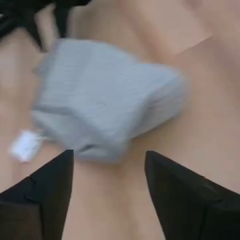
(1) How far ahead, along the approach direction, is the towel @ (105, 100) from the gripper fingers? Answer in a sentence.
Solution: Only counting the approach direction, the towel @ (105, 100) is forward of the fingertip plane by 9 cm.
